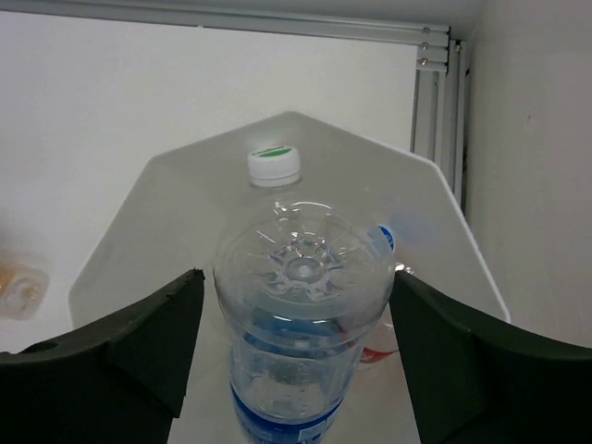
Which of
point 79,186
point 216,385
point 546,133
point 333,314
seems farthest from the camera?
point 79,186

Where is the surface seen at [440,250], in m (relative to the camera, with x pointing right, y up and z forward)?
(0.076, -0.013, 0.201)

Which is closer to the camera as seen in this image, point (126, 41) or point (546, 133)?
point (546, 133)

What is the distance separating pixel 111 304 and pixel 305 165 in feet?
0.450

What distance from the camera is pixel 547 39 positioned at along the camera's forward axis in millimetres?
351

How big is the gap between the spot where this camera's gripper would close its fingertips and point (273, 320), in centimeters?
2.0

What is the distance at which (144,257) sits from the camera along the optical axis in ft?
0.708

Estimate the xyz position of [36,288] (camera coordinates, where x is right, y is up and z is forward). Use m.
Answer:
(-0.355, -0.082, 0.480)

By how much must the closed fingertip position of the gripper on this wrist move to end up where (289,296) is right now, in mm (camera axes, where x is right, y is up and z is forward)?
(-3, -8, 6)

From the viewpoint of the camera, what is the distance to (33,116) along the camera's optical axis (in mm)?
555

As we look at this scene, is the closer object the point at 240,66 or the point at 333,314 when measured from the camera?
the point at 333,314

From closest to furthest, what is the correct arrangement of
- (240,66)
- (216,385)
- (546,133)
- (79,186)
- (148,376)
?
(148,376), (546,133), (216,385), (79,186), (240,66)

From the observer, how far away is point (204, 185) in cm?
22.2

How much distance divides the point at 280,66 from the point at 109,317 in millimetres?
533

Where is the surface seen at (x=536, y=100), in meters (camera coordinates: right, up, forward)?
(0.234, 0.126, 0.360)

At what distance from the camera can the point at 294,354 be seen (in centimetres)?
15.7

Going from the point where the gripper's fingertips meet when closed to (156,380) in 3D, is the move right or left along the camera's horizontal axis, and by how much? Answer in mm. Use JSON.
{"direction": "left", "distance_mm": 38}

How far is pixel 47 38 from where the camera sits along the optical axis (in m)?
0.595

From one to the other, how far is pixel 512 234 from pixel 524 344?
0.358 metres

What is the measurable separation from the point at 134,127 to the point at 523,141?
0.512 metres

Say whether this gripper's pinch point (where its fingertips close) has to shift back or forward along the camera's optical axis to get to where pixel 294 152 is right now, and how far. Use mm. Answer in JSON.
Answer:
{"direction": "forward", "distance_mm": 66}

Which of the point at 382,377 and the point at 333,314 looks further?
the point at 382,377

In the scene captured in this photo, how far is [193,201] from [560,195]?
29.5cm

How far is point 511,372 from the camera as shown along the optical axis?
0.064m

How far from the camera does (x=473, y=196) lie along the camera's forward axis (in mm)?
514

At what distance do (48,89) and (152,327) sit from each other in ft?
2.096

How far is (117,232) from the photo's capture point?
0.198m
